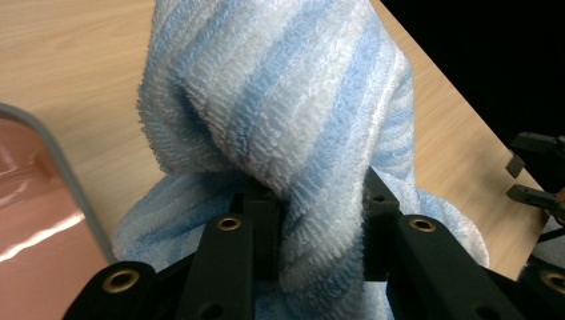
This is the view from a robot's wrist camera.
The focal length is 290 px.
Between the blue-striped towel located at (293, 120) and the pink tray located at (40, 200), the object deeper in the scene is the pink tray.
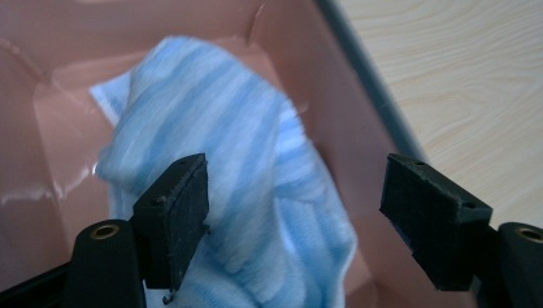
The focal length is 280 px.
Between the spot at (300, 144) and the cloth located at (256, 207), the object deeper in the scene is the spot at (300, 144).
